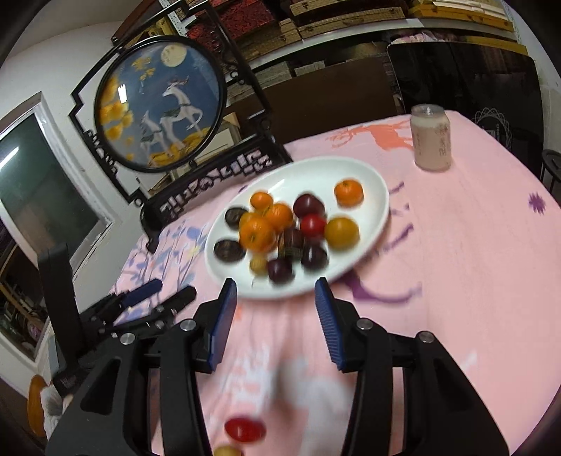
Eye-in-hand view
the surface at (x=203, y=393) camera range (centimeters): 16.8
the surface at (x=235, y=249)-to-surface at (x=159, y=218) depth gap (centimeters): 21.4
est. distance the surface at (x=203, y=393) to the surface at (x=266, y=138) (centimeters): 44.3
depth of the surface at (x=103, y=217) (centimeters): 107.3
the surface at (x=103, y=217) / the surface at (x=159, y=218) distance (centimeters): 101.4
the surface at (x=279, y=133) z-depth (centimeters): 109.3
